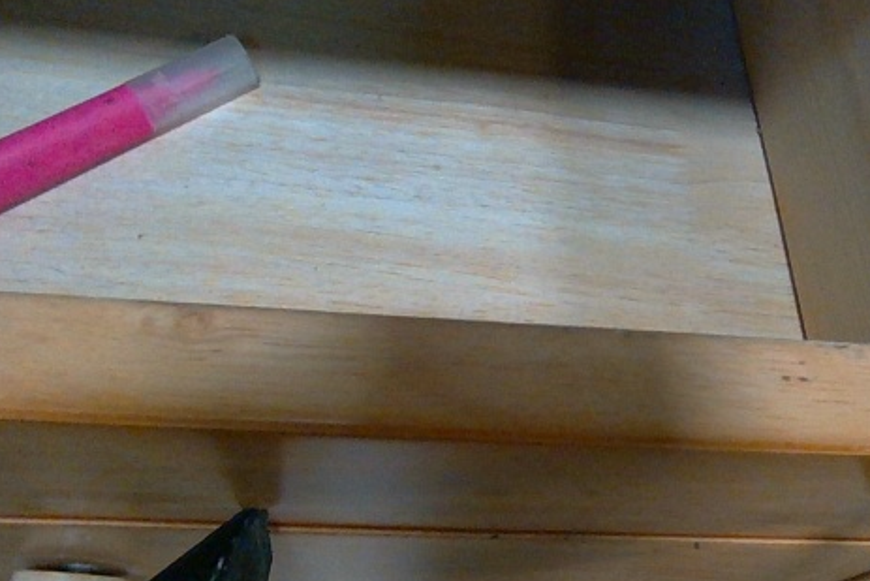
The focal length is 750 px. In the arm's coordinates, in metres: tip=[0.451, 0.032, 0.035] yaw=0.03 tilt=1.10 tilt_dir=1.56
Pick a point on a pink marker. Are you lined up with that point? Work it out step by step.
Pink marker: pixel (55, 149)
Where the gripper would land if it went straight down: (563, 523)
Offset right in the picture ≈ -0.126 m
Offset up in the picture ≈ 0.117 m
Picture right, in the arm's axes = (cos(yaw), sin(yaw)) = (cos(0.03), sin(0.03)) = (1.000, 0.030)
Picture up, in the arm's axes = (-sin(yaw), cos(yaw)) = (-0.030, 1.000)
Move = offset right × picture right + offset up × picture up = -0.126 × (1.000, 0.030) + 0.117 × (-0.030, 1.000) = (-0.130, 0.113) m
Target = tip + move = (0.451, 0.032) + (-0.130, 0.113) = (0.321, 0.145) m
Length of the move = √((-0.130)² + 0.113²) = 0.172 m
Lined up (within 0.02 m)? 0.172 ≥ 0.02, so no
